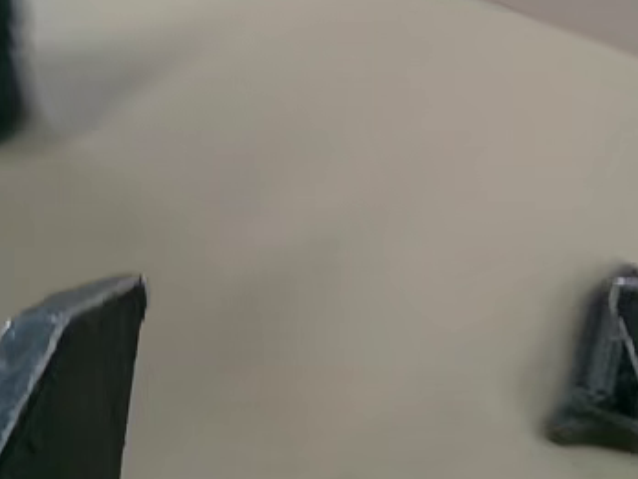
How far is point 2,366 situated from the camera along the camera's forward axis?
2.76 inches

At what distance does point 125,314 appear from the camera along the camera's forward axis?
96mm

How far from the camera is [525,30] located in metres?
0.349

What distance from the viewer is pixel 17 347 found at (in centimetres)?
7.2

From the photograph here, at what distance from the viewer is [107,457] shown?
86 millimetres

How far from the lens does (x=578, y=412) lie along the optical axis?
194 millimetres

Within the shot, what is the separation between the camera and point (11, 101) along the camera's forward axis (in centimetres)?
26.4

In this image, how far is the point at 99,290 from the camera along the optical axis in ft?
0.295

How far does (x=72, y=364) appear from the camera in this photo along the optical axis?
7.5cm
